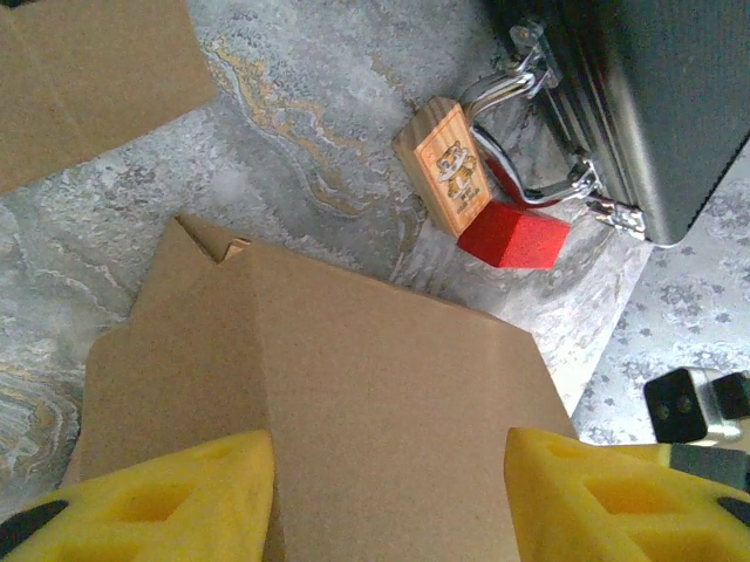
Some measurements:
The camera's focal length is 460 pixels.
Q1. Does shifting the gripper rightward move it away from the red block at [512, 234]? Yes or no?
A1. No.

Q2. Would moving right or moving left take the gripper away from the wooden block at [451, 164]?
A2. Left.

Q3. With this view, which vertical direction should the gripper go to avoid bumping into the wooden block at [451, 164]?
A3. Down.

